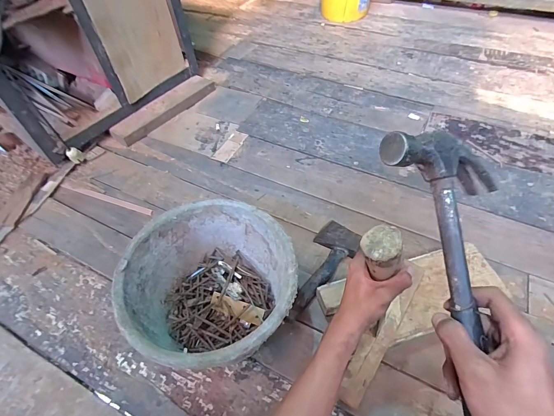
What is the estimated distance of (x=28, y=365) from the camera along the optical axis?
1.998 feet

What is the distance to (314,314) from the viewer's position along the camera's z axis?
66.5 centimetres

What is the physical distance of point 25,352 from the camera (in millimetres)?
626

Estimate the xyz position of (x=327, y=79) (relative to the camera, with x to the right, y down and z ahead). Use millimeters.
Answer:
(192, -485, 1216)

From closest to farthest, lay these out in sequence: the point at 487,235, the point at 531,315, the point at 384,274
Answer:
1. the point at 384,274
2. the point at 531,315
3. the point at 487,235

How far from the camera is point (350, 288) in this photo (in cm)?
42.1

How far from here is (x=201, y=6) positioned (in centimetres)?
166.7

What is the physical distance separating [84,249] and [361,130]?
83.7cm

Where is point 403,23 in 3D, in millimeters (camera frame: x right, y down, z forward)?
(579, -848, 1474)

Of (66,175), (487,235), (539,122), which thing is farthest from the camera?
(539,122)

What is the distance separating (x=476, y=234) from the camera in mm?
758

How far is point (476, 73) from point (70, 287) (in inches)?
57.69

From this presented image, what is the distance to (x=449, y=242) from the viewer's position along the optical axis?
0.276 meters

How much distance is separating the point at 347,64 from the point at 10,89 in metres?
1.076

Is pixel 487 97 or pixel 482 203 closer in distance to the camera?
pixel 482 203

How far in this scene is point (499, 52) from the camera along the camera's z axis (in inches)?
49.95

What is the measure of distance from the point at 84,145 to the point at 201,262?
0.559 m

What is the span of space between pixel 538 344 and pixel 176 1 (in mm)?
1192

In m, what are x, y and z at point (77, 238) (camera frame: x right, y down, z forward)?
(-0.501, 0.076, 0.805)

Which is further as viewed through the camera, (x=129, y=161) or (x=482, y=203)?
(x=129, y=161)

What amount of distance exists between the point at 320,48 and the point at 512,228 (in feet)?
3.315

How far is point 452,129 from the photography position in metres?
1.009

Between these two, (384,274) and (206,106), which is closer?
(384,274)
